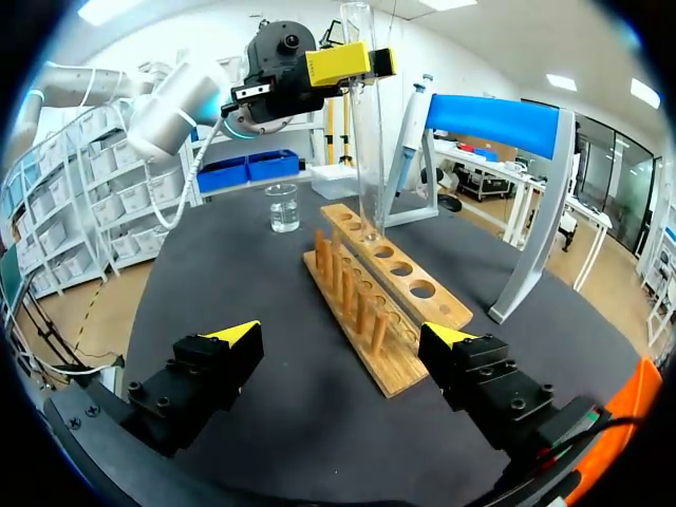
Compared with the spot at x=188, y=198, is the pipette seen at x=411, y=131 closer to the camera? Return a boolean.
true
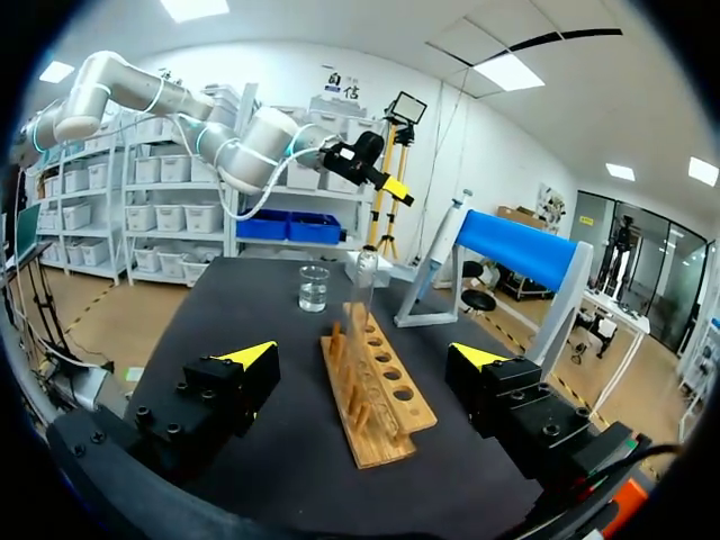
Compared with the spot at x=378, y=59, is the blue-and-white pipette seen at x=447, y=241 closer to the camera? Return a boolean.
true
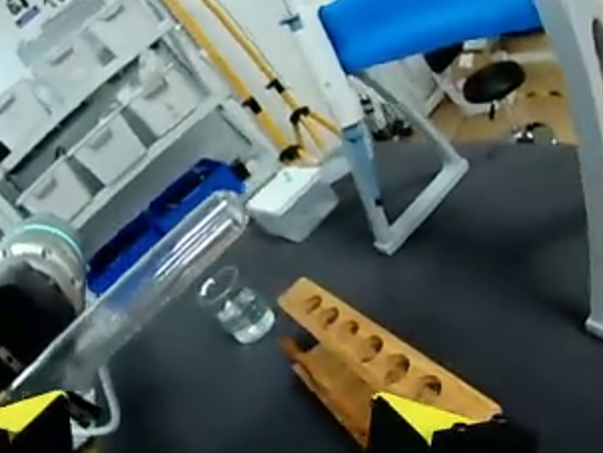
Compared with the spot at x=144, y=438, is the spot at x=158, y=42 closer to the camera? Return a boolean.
false
